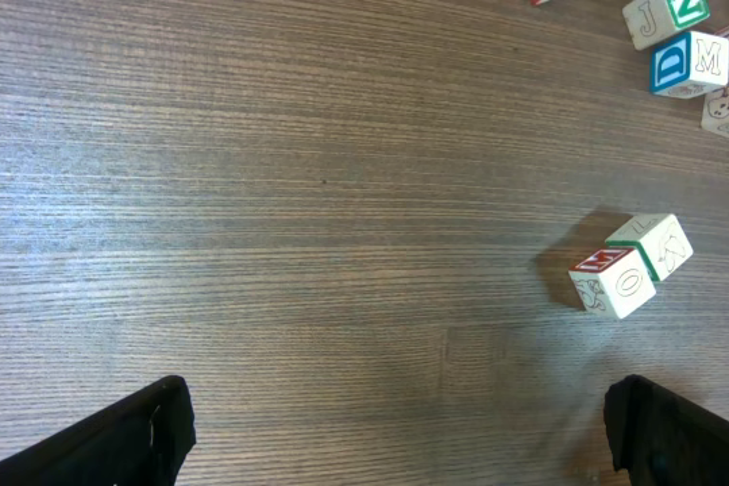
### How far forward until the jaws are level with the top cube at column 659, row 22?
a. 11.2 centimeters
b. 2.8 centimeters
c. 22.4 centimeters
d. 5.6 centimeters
c. 22.4 centimeters

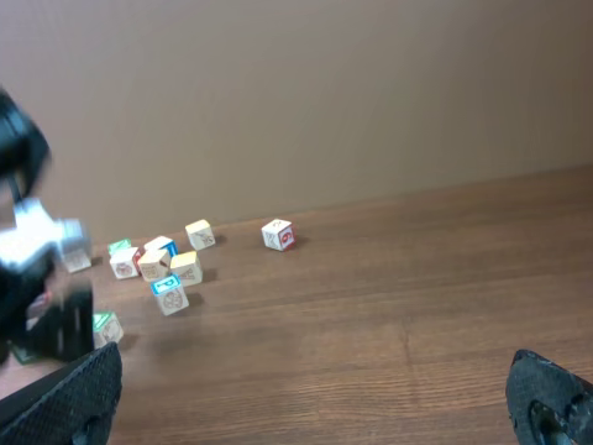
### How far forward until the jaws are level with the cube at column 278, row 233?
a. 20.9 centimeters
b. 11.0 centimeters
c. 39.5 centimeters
c. 39.5 centimeters

